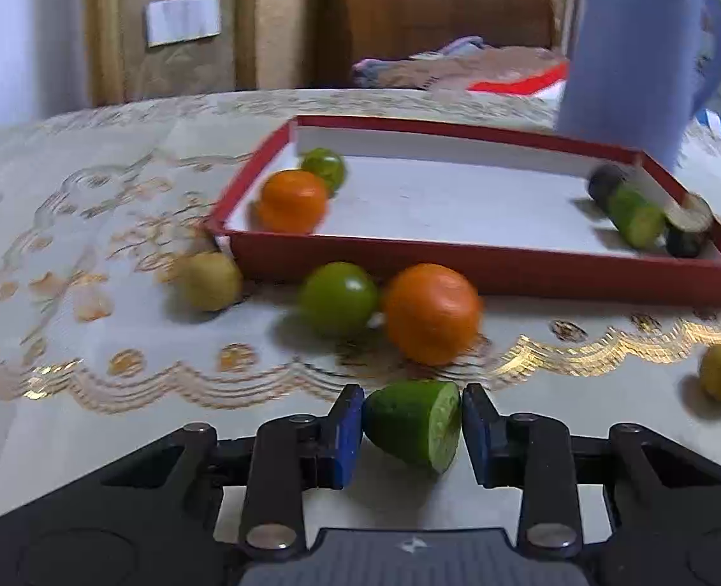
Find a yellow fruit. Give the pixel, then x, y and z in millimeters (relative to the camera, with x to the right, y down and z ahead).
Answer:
(211, 281), at (-70, -5, 217)

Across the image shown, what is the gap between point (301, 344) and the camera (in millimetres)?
214

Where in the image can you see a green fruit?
(324,166)

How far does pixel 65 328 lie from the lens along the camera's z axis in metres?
0.205

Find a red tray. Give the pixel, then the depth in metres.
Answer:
(481, 265), 0.227 metres

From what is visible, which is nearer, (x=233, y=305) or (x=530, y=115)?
(x=233, y=305)

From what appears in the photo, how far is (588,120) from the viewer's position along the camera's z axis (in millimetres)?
424

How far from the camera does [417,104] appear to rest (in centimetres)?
56.6

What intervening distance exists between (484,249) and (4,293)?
0.278 meters

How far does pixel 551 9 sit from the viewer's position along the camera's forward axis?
2.126 meters

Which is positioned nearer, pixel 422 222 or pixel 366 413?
pixel 366 413

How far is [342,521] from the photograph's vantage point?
0.144 metres

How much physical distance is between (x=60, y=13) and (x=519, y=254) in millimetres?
948

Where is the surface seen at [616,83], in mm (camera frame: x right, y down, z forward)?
(246, -207, 386)

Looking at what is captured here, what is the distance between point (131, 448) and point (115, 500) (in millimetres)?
109

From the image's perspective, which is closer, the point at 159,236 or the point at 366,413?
the point at 366,413

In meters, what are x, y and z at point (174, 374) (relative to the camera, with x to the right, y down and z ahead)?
(-0.081, 0.035, 0.194)

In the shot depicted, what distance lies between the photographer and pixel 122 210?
302 mm

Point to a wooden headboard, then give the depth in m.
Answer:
(430, 23), 1.348 m

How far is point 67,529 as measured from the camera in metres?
0.057

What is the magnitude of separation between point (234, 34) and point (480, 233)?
0.905 m
